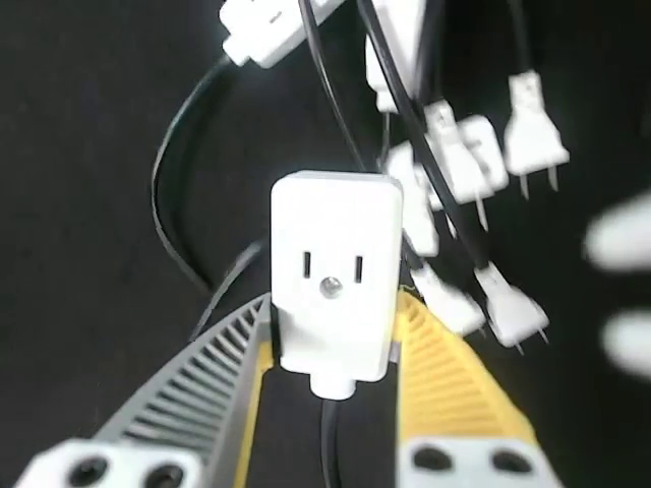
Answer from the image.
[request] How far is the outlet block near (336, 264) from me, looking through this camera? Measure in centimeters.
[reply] 11.7 cm
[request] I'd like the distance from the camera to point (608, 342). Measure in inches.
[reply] 8.9 in
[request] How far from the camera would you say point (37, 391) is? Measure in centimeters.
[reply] 26.4 cm
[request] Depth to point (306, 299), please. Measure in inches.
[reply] 4.7 in
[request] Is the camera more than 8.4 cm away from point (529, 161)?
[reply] yes
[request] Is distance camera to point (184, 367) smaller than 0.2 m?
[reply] yes
